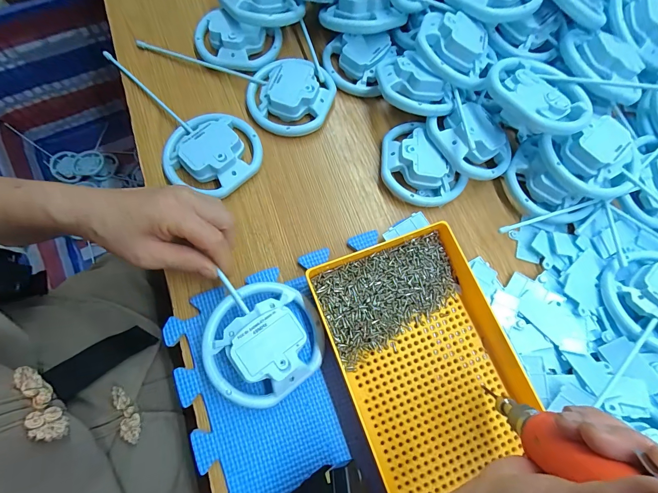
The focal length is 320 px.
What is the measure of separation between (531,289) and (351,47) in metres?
0.35

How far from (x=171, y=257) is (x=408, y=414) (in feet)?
0.80

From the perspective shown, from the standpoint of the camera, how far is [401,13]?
14.71 inches

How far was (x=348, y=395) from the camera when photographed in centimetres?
28.8

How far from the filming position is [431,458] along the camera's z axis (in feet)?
0.89

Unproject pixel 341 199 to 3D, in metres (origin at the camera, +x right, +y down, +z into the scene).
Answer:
(0.014, -0.053, 0.353)

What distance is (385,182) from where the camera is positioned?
1.147 ft

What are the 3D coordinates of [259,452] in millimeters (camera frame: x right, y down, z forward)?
(-61, 179, 275)

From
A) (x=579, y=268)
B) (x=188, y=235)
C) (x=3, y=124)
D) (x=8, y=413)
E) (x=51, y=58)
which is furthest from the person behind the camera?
(x=3, y=124)

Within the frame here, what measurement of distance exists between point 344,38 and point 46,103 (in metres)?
1.22

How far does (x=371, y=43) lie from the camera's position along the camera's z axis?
0.38 m

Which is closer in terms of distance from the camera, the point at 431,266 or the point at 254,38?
the point at 431,266

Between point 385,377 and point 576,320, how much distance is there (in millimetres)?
203

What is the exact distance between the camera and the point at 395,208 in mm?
357

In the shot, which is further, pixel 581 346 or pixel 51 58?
pixel 51 58

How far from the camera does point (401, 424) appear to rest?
27.7 centimetres

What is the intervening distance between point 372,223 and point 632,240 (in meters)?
0.29

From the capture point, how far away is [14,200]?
0.25m

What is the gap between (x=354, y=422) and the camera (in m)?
0.28

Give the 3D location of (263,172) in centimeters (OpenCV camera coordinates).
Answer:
(-7.5, -8.5, 36.3)

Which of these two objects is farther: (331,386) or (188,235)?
(331,386)

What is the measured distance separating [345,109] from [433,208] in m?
0.16

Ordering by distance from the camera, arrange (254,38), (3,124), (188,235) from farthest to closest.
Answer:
(3,124), (254,38), (188,235)
